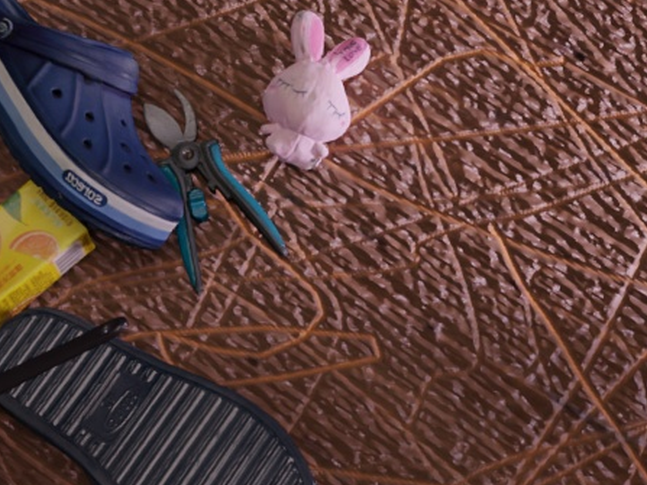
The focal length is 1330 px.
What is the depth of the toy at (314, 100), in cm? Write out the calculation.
Opposite edges: (356, 36), (302, 170)
Real size across the view ≈ 10.1 cm
Size in pixels = √((356 - 302)² + (170 - 36)²) = 144 px
Depth = focal length × real size / size in pixels = 1330 × 10.1 / 144 = 93.3 cm
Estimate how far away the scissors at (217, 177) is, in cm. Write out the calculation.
Opposite edges: (146, 102), (283, 256)
Real size across the view ≈ 14.3 cm
Size in pixels = √((283 - 146)² + (256 - 102)²) = 206 px
Depth = focal length × real size / size in pixels = 1330 × 14.3 / 206 = 92.3 cm
